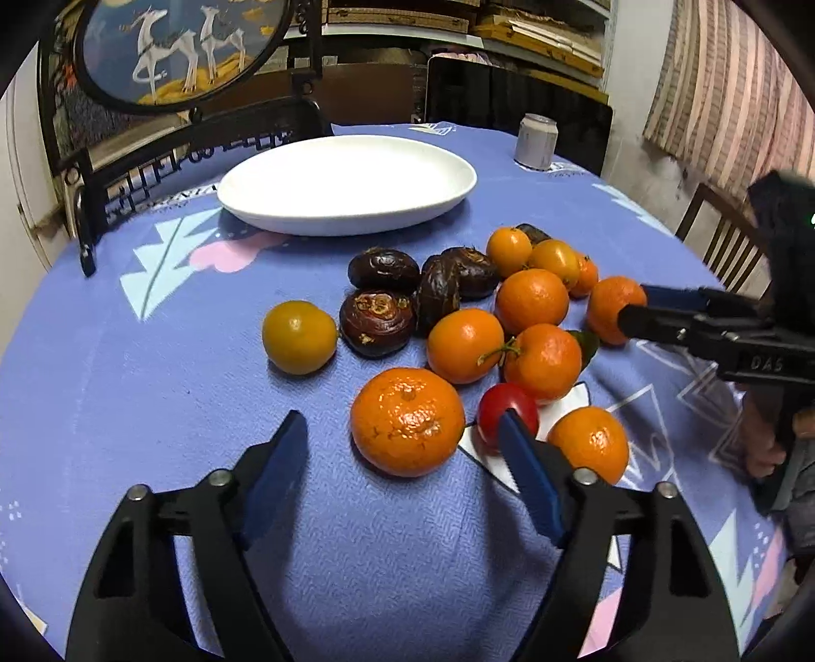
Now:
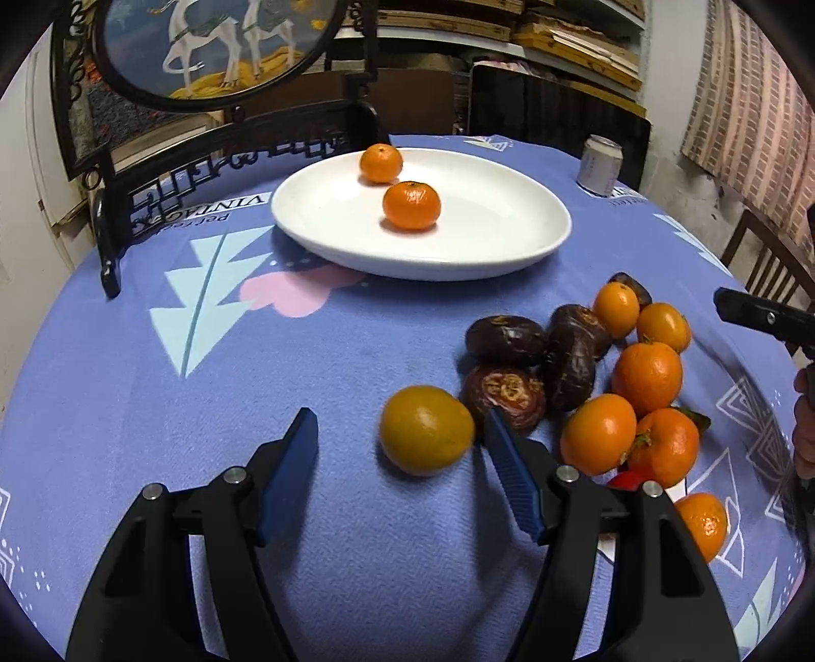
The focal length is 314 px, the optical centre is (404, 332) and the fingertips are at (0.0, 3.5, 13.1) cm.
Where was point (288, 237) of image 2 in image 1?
[229, 213]
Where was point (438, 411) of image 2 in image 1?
[303, 316]
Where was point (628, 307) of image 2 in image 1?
[518, 246]
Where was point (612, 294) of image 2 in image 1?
[501, 236]
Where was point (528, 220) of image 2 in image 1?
[433, 181]
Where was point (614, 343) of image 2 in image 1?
[502, 279]
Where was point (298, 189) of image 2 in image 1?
[242, 175]
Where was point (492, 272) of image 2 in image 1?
[391, 224]
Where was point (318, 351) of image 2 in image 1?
[243, 294]
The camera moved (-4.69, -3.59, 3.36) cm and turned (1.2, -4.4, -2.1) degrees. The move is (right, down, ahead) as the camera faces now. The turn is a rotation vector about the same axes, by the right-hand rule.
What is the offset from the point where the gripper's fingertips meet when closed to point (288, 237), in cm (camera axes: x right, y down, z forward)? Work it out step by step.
In image 1: (229, 213)
Lens distortion: too large to triangulate
Depth ≈ 24.4 cm
Right of the camera ≈ -9.8 cm
Down from the camera ≈ -8.0 cm
Offset = (right, down, depth) − fingertips = (-9.8, -8.0, 24.4) − (0.0, 3.5, 13.1) = (-9.8, -11.5, 11.3) cm
Is that point where the fingertips would close? no
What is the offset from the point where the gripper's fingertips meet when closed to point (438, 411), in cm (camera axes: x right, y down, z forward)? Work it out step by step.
In image 1: (303, 316)
Lens distortion: small
Without the rotation = (303, 316) rotated by (-1.2, 4.4, 2.1) degrees = (330, 320)
Parallax in x = 330 − 438 = -108 px
Pixels from centre = 330 − 404 = -74 px
Depth = (focal length × move right − pixels from centre × move ahead) / parallax = (314 × (-4.69) − (-74) × 3.36) / (-108) = (-1472.66 − (-248.64)) / (-108) = -1224.02 / (-108) = 11.3 cm
Right of the camera = (x − centre x) × depth / focal length = (438 − 404) × 11.3 / 314 = 1.2 cm
Down from the camera = (y − centre y) × depth / focal length = (411 − 332) × 11.3 / 314 = 2.8 cm
Offset = (right, down, depth) − fingertips = (1.2, 2.8, 11.3) − (0.0, 3.5, 13.1) = (1.2, -0.7, -1.8) cm
Is that point where the fingertips would close? maybe
